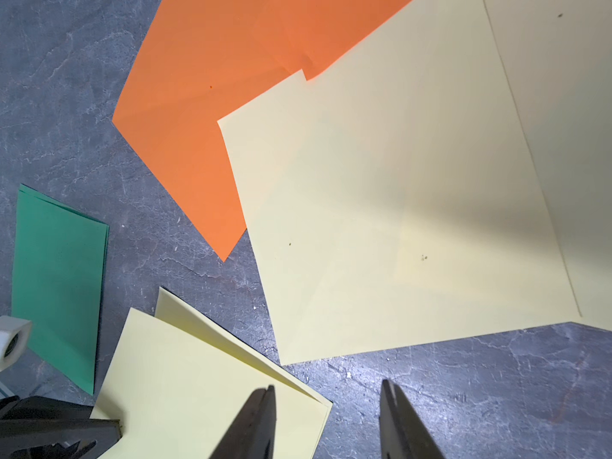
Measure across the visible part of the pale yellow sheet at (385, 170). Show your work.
True size ~ 18.4 cm
Endpoints: (354, 48), (430, 341)
Apparent size = sqrt((430 - 354)**2 + (341 - 48)**2) = 303 px
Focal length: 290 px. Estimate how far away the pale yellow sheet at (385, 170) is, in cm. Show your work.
Distance = focal length * true size / apparent size = 290 * 18.4 / 303 = 17.6 cm
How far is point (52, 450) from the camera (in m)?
0.239
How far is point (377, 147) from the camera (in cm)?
18.7
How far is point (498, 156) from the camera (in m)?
0.161
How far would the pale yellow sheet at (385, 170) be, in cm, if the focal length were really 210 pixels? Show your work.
Distance = focal length * true size / apparent size = 210 * 18.4 / 303 = 12.8 cm
